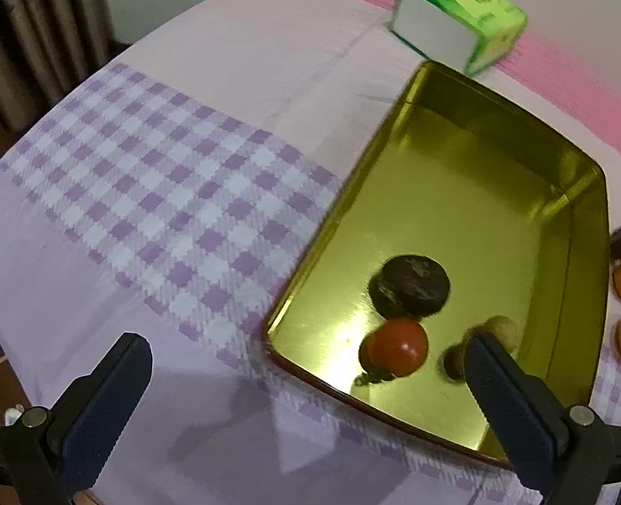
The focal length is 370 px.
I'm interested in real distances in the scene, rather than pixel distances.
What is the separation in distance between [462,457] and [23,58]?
3.793 feet

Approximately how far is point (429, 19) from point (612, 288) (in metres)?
0.29

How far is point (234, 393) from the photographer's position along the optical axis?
181 mm

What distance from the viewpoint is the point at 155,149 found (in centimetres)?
23.6

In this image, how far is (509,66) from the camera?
1.128 feet

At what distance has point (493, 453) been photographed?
0.18 meters

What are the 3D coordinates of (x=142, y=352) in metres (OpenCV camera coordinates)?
(-0.048, 0.029, 0.097)

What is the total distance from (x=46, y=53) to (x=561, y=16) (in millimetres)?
1134

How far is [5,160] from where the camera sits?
21.5cm

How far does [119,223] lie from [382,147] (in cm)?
18.2

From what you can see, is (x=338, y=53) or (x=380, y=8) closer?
(x=338, y=53)

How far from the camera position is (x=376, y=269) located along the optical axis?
0.22 m

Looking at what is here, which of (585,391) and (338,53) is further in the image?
(338,53)

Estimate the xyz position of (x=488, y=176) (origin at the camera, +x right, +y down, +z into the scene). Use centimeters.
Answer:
(13.7, -5.7, 26.1)

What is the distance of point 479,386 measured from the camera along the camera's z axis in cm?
9.2

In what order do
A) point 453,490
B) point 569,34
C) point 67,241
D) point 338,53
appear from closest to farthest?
point 453,490 → point 67,241 → point 338,53 → point 569,34

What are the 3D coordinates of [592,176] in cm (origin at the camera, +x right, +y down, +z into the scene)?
(22.7, -5.7, 23.3)

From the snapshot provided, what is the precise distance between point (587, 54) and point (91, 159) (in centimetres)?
59.0

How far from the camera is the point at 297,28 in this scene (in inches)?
12.30

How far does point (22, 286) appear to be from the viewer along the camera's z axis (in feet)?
0.60

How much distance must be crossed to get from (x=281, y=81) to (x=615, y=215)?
0.34m

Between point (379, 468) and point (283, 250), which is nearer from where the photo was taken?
point (379, 468)

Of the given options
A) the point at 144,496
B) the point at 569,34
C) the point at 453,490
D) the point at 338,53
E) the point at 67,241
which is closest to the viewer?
the point at 144,496
